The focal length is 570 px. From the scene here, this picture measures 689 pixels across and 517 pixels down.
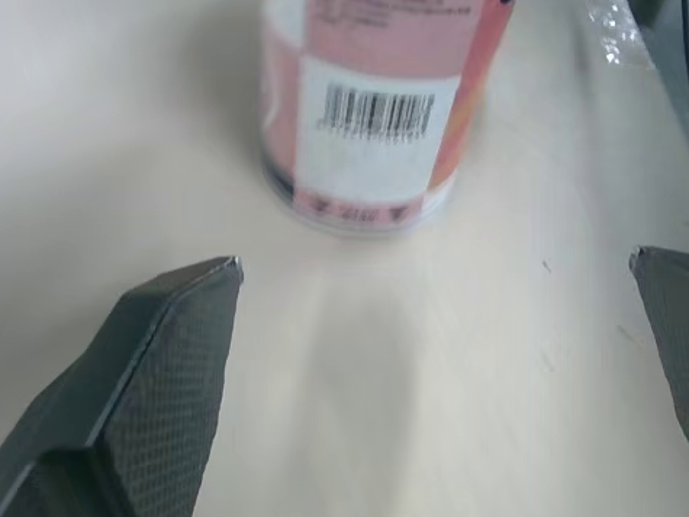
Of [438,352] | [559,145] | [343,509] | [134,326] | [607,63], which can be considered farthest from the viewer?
[607,63]

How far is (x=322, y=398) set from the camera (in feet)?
0.458

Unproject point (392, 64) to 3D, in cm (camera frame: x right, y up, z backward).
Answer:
(1.1, 4.3, -12.7)

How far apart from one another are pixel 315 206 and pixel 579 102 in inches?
5.46

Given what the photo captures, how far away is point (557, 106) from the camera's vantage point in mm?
233

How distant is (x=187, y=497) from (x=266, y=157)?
4.63 inches

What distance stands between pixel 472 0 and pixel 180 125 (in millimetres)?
113

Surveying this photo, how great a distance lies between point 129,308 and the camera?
2.91 inches

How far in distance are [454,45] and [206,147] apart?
3.80 inches

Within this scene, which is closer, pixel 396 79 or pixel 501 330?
pixel 396 79

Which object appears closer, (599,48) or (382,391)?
(382,391)

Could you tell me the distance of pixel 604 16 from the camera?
29.4 cm

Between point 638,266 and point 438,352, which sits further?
point 438,352

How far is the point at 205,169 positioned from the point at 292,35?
0.066 metres

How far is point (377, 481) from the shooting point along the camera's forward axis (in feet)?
0.421

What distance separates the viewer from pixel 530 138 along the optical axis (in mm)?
216

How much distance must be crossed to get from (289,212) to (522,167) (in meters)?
0.088

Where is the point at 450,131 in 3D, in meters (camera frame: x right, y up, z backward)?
(0.028, 0.034, -0.149)

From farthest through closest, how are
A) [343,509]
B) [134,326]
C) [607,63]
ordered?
[607,63], [343,509], [134,326]

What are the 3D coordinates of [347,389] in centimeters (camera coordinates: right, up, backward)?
(0.1, -3.2, -14.2)

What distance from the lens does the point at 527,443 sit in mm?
137

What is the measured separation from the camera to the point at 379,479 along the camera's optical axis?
0.422 ft

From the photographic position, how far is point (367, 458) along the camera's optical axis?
131 mm
